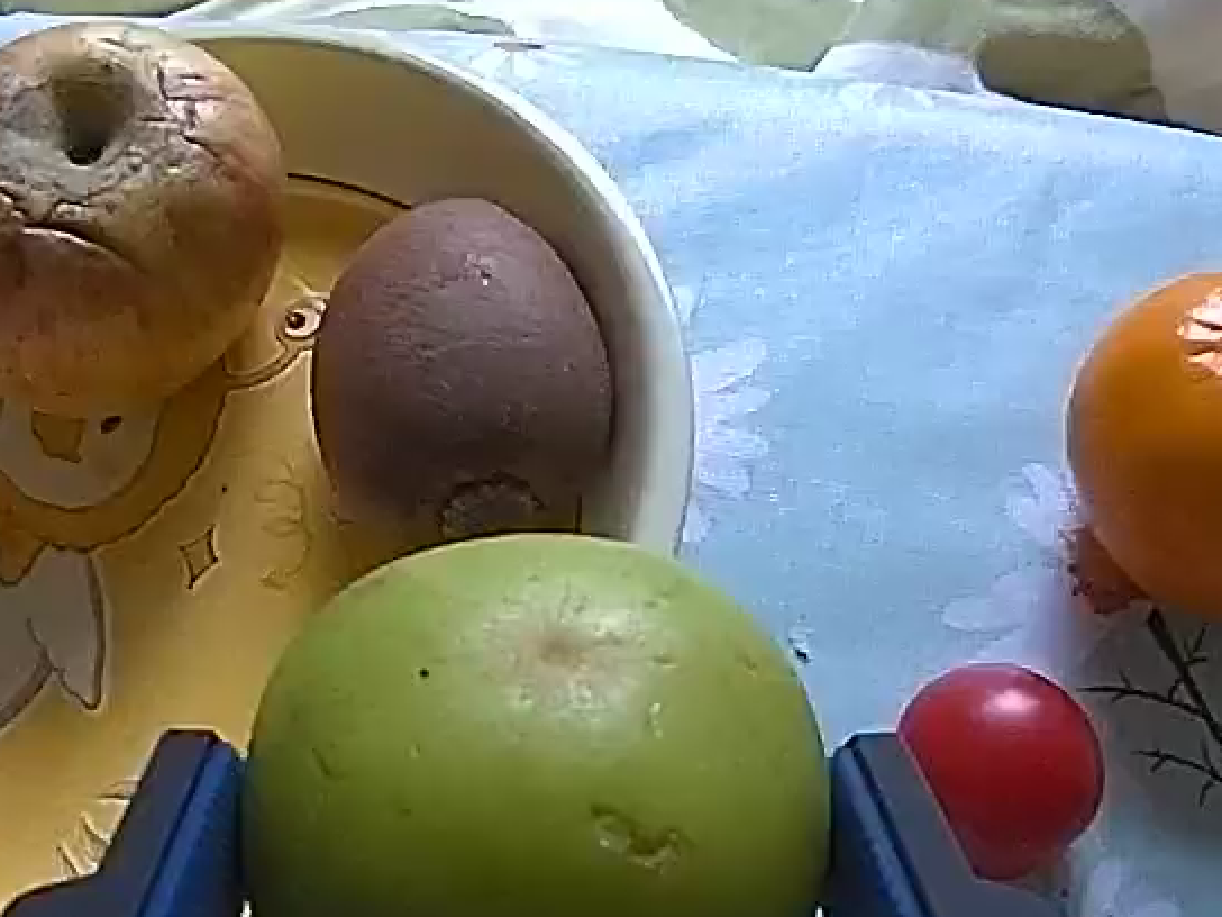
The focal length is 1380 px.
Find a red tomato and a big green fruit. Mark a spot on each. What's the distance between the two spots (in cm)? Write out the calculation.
Red tomato: pixel (1011, 758), depth: about 18.8 cm
Big green fruit: pixel (537, 790), depth: about 9.8 cm
Offset across the image: about 7.3 cm
Depth offset = 18.8 - 9.8 = 9.0 cm
Distance = sqrt(offset across the image^2 + depth offset^2) = sqrt(7.3^2 + 9.0^2) = 11.6 cm
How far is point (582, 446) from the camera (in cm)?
21.7
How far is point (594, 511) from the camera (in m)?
0.218
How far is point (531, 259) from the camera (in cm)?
22.9
